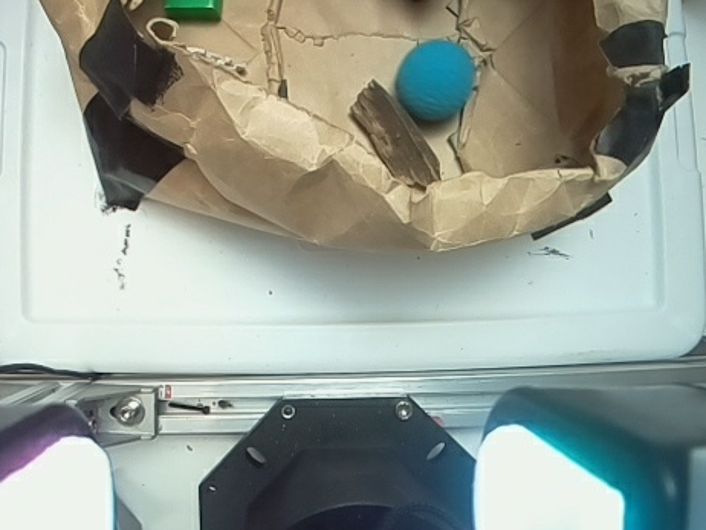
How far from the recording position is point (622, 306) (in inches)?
12.09

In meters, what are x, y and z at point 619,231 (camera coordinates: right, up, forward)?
(0.155, 0.019, 0.308)

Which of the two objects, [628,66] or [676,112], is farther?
[676,112]

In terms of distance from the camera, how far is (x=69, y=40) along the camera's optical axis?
0.18 metres

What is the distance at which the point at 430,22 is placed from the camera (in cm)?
29.2

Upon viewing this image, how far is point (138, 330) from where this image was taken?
10.44 inches

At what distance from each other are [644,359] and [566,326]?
0.06m

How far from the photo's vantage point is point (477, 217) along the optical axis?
199mm

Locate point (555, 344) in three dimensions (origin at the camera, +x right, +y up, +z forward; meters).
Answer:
(0.114, -0.045, 0.299)

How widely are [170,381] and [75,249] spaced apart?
91 millimetres

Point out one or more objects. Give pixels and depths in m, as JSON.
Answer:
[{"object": "chip", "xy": [395, 135], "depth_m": 0.274}]

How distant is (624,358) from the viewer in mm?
308

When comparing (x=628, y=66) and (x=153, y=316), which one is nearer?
(x=628, y=66)

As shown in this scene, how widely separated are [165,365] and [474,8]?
0.27 metres

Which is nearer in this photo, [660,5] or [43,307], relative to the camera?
[660,5]

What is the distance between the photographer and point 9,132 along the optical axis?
25.7cm

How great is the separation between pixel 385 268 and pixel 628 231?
0.477 feet

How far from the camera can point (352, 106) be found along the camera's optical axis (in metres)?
0.28
